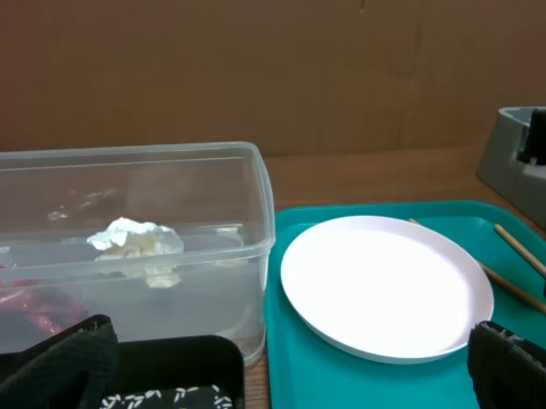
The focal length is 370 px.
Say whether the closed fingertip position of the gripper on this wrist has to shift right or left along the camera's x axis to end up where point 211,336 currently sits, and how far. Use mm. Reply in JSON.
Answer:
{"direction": "left", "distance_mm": 45}

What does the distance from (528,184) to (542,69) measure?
11.37 inches

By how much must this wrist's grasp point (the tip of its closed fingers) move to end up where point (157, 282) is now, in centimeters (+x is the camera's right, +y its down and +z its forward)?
(-7.7, 1.5, 14.1)

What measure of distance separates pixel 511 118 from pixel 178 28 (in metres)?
0.47

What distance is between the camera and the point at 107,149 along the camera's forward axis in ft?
1.24

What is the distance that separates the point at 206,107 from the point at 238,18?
13.5 centimetres

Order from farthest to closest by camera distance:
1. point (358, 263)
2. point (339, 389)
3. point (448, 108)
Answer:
point (448, 108) > point (358, 263) > point (339, 389)

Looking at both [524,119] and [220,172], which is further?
[524,119]

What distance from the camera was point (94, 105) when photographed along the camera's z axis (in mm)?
558

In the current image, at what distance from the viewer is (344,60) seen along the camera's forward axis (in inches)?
21.99

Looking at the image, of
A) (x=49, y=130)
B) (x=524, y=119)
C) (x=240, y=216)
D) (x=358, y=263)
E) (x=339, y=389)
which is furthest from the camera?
(x=49, y=130)

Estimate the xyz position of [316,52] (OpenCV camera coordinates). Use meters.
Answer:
(0.066, -0.227, 0.549)

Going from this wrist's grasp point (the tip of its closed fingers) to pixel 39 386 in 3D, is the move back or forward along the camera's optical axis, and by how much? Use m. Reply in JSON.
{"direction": "back", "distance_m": 0.025}

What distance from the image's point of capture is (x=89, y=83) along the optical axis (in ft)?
1.78

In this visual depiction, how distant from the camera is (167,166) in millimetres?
385

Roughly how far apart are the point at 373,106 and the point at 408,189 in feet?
0.54

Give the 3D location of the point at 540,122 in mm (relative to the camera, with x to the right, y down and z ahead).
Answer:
(205, -63, 268)

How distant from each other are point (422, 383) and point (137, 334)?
0.20 meters

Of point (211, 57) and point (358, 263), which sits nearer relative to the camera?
point (358, 263)

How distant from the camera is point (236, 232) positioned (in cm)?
41.6

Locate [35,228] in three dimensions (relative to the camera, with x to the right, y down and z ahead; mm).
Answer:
(-253, 26, 408)

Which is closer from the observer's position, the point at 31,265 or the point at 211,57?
the point at 31,265

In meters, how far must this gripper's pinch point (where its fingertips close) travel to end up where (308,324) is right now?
0.20

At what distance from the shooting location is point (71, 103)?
55.4 centimetres

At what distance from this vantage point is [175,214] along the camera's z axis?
417 millimetres

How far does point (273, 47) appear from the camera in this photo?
0.54m

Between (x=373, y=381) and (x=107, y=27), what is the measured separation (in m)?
0.53
